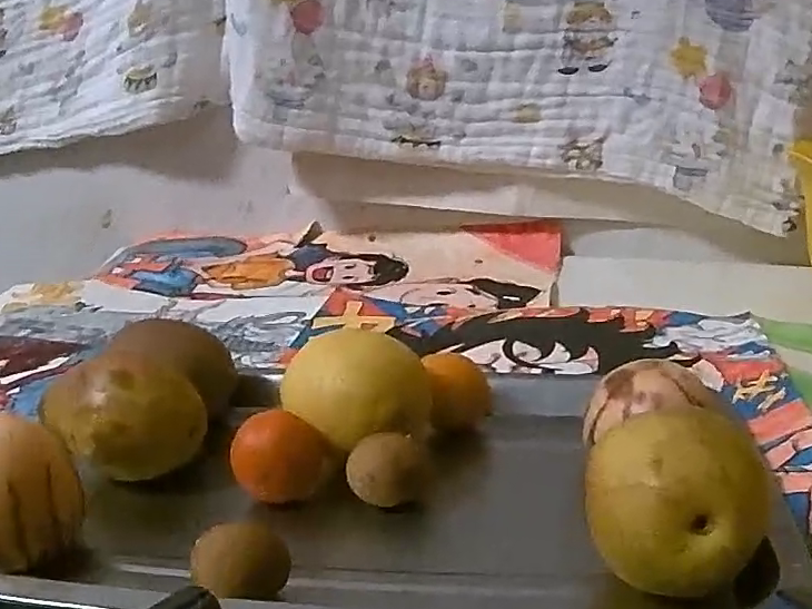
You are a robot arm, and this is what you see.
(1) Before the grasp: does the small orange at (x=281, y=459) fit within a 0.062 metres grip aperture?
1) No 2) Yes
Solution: 2
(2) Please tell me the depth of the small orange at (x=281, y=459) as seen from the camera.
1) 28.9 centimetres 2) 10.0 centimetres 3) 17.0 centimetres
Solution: 1
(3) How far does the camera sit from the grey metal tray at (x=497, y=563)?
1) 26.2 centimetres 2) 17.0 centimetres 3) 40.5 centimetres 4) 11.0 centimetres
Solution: 1
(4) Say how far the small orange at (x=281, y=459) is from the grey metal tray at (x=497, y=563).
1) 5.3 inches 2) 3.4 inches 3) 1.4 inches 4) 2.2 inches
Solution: 2
